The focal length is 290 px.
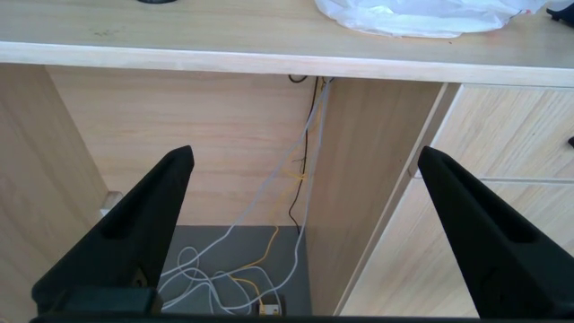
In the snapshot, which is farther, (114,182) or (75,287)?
(114,182)

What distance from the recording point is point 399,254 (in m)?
0.504

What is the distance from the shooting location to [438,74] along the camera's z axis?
0.865 feet

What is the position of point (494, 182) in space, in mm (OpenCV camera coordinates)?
(264, 23, 384)

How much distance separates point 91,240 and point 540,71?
0.359 metres

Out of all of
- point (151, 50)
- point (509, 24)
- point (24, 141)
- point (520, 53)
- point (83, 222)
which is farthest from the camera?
point (83, 222)

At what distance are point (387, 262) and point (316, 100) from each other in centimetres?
49.3

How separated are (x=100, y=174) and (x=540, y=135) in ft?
3.806

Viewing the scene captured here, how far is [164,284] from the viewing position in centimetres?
109.9

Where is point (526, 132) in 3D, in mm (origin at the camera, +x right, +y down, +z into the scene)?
(259, -35, 326)

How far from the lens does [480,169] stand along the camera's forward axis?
14.32 inches

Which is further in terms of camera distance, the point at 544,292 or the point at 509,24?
the point at 509,24

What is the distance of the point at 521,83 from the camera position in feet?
0.914

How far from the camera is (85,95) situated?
0.823 metres

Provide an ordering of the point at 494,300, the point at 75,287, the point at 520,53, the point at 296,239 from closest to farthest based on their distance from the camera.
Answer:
the point at 75,287 → the point at 494,300 → the point at 520,53 → the point at 296,239

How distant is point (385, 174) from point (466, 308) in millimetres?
498

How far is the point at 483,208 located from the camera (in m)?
0.100

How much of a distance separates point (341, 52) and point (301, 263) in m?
1.018

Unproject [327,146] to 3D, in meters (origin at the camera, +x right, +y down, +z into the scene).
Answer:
(0.107, -0.051, 0.839)

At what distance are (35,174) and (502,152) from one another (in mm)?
978

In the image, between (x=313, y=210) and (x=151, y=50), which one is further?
(x=313, y=210)

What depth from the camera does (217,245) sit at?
119.6 cm

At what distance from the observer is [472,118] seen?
30.9 cm
